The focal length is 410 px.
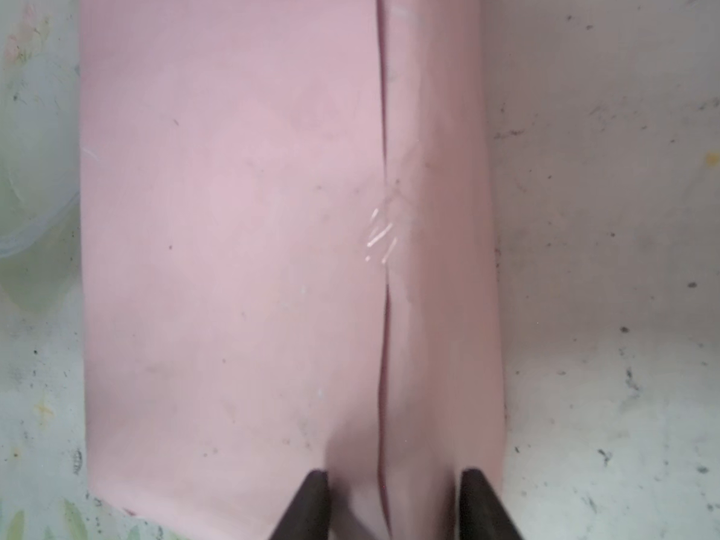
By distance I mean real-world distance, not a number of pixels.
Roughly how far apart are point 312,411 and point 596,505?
4.22 inches

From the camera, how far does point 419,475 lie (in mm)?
82

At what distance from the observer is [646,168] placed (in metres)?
0.123

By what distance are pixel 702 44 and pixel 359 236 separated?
0.123m

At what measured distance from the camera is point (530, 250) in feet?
0.469

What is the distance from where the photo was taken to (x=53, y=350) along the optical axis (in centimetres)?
34.1

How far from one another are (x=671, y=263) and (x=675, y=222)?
12 millimetres

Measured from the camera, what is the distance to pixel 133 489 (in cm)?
14.4

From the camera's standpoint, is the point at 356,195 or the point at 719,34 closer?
the point at 356,195

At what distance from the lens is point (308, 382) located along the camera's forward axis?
9.9 centimetres

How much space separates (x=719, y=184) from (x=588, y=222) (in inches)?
1.46

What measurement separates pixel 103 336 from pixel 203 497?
6.7 centimetres

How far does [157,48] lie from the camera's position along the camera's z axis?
13.1 cm

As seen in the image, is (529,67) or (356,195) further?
(529,67)

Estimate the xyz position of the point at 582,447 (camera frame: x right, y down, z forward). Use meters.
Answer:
(0.077, 0.058, 0.135)

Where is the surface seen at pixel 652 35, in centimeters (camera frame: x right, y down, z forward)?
(9.5, -7.1, 12.1)

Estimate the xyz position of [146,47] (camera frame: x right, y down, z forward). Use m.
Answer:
(-0.067, -0.066, 0.134)

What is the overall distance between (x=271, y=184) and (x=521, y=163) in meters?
0.092

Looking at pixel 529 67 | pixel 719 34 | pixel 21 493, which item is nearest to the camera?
pixel 719 34

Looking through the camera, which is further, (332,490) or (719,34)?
(719,34)

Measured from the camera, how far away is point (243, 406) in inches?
4.47

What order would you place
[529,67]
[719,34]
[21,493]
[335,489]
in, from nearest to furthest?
1. [335,489]
2. [719,34]
3. [529,67]
4. [21,493]

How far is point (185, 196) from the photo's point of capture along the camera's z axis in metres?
0.126
